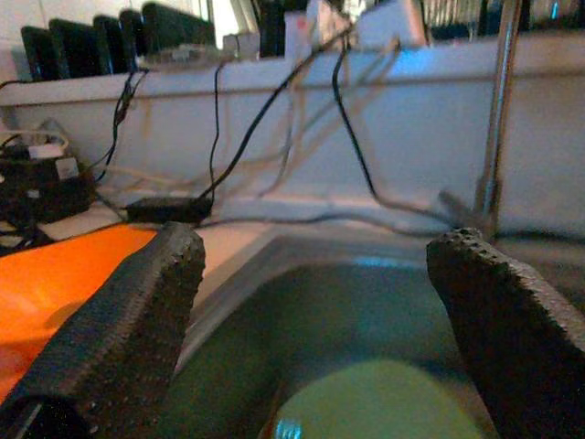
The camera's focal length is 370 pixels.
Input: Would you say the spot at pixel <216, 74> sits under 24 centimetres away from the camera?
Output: Nope.
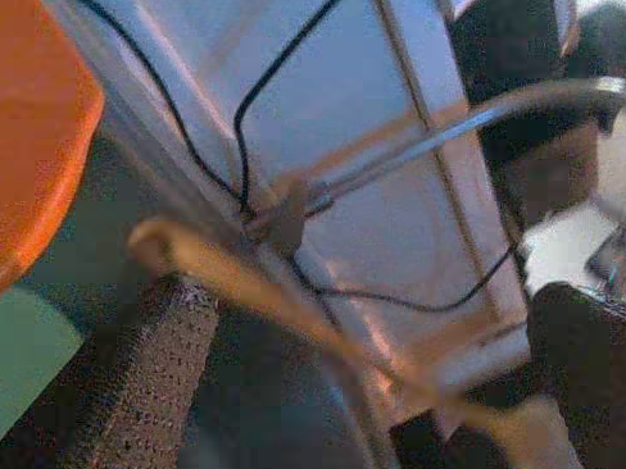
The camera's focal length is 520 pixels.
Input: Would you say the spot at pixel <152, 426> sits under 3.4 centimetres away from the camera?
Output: Nope.
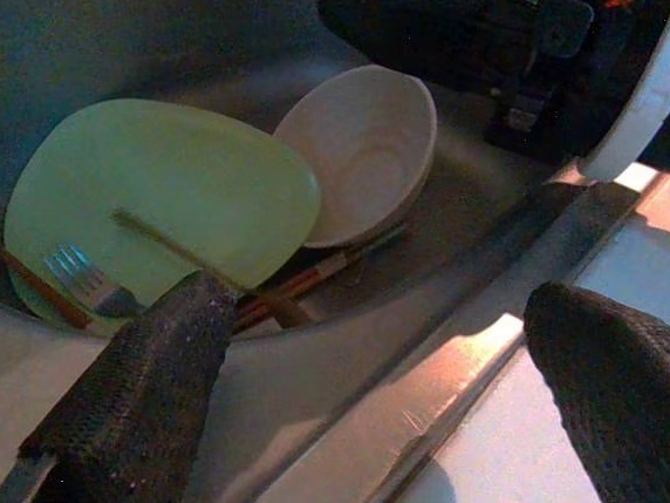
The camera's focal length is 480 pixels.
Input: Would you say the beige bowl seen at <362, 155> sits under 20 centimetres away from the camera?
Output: Nope.
